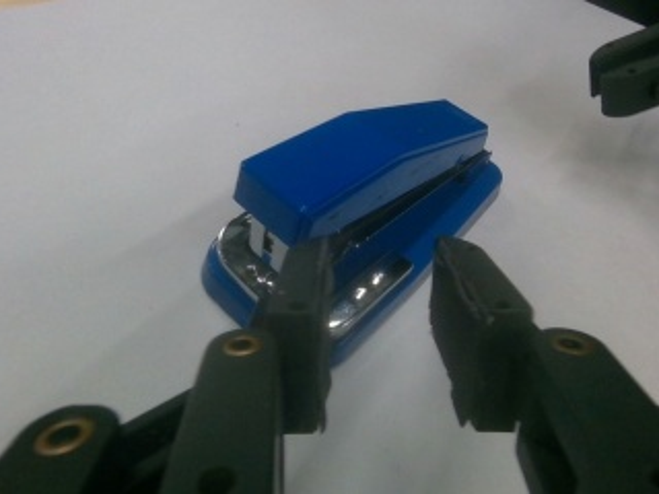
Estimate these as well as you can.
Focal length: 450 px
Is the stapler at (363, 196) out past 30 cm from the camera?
no
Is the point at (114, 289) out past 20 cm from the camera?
no
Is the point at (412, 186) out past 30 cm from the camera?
no
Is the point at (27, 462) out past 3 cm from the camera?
yes
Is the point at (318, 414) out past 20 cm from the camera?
no
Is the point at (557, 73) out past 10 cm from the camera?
yes
